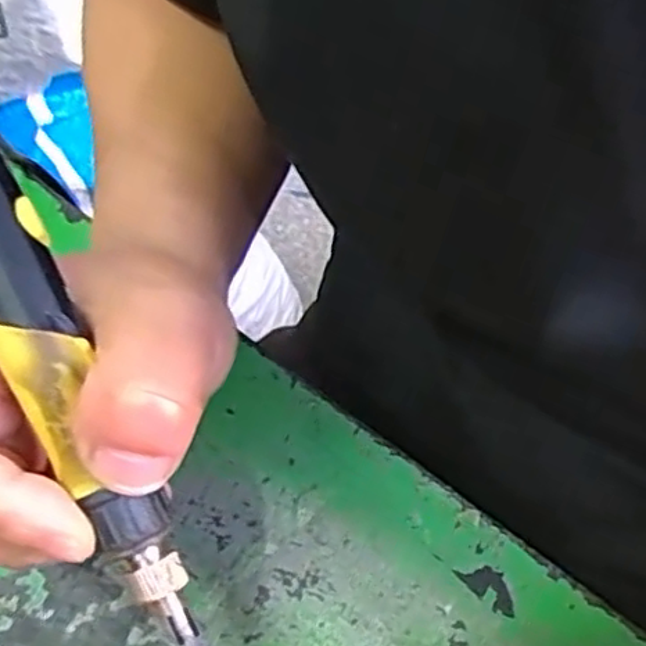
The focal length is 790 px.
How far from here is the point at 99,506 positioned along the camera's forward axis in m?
0.171

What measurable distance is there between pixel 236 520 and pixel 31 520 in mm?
77

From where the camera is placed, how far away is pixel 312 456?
24.6 cm

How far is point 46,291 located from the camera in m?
0.179

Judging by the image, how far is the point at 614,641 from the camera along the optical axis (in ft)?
0.640

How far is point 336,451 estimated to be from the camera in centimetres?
24.7

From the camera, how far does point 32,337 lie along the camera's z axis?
0.173 m

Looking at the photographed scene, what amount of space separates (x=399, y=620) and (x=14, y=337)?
118 millimetres

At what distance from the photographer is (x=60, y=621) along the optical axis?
22.0cm

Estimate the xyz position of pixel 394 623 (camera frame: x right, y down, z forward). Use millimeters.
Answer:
(20, 83, 206)

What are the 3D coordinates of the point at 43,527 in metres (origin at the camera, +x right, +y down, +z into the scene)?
(-0.057, 0.044, 0.167)

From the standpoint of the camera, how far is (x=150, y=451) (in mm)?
163

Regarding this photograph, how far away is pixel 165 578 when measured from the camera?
6.91 inches

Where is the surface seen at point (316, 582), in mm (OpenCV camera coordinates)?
(-1, 75, 216)
